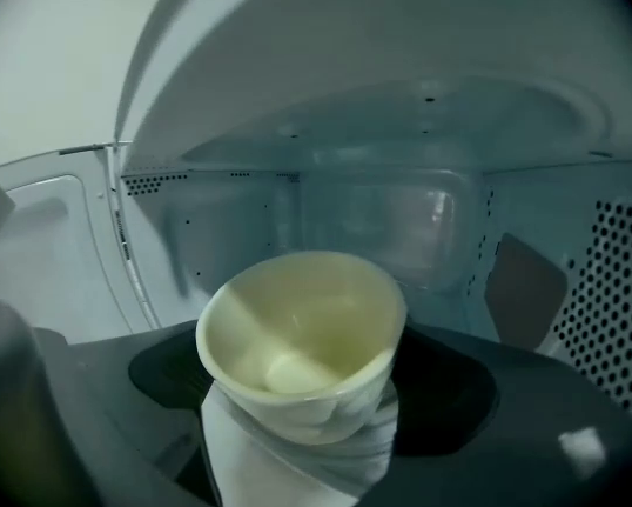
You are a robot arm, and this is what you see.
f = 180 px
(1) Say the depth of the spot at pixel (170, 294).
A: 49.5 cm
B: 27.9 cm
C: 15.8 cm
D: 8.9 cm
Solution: C
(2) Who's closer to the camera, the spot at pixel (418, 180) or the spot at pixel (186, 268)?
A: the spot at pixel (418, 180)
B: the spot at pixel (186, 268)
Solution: B
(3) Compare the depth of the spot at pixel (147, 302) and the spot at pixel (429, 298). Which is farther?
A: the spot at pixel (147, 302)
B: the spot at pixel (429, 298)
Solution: B
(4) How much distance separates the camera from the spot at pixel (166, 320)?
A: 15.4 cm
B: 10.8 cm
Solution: A
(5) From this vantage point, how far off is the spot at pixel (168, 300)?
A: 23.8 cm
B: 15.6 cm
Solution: B
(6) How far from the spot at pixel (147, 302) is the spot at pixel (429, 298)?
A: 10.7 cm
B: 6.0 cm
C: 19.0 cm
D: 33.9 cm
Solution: D
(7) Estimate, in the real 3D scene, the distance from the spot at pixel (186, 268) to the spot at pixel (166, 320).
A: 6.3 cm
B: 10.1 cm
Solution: A
